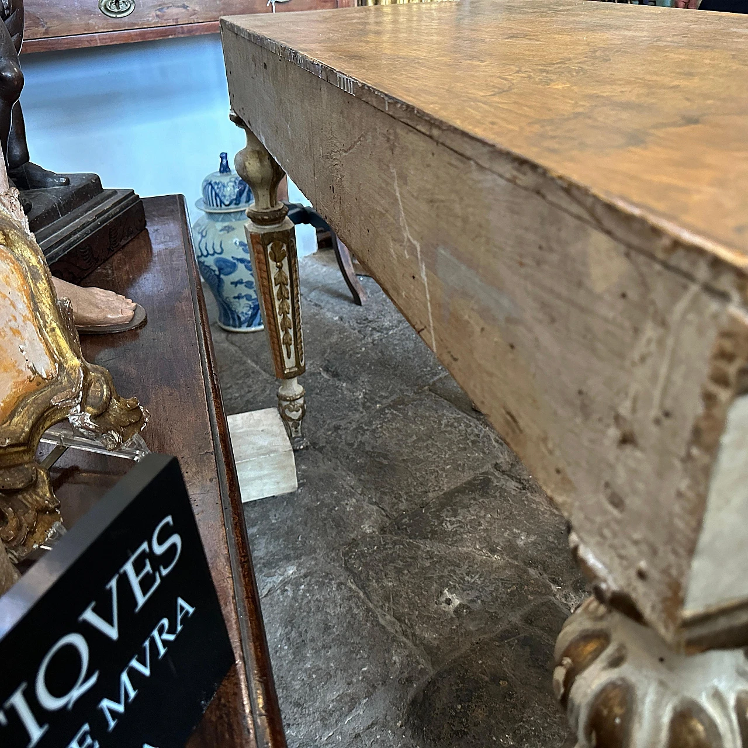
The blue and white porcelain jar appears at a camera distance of 2.32 m.
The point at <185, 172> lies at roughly 2.85 m from the camera.
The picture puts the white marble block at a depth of 1.82 m.
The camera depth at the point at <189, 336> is 1.68 m.
